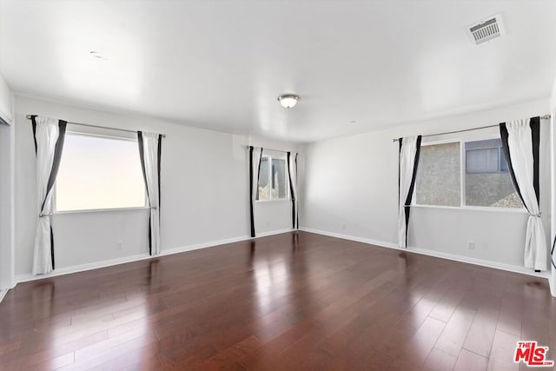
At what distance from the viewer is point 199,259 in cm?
425

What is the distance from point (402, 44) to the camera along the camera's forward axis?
6.68 feet

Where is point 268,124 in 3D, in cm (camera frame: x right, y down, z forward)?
(-20, -121, 474)

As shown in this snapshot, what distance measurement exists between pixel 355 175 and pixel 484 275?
2.94 metres

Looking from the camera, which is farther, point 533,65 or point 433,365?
point 533,65

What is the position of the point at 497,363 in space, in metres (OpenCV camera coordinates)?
(1.62, 1.31, 1.75)

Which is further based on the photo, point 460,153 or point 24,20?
point 460,153

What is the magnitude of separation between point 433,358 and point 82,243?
4.63 metres

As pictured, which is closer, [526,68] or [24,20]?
[24,20]

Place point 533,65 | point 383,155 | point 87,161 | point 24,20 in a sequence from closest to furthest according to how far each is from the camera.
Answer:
1. point 24,20
2. point 533,65
3. point 87,161
4. point 383,155

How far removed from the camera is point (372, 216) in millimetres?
5379

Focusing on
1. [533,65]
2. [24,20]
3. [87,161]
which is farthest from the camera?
[87,161]

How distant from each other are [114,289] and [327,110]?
393 centimetres

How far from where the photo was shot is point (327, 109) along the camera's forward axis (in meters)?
3.78

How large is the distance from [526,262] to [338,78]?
3.81 meters

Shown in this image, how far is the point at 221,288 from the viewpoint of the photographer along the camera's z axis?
306 centimetres

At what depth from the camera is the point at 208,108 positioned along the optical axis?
3.74 metres

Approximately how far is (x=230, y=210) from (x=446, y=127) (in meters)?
4.62

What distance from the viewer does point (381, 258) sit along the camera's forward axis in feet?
14.0

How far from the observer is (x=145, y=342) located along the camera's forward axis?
199 cm

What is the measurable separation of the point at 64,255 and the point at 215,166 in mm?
2898

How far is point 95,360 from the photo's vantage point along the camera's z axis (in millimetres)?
1785

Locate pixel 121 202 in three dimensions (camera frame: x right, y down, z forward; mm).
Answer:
(-2710, 285, 4109)
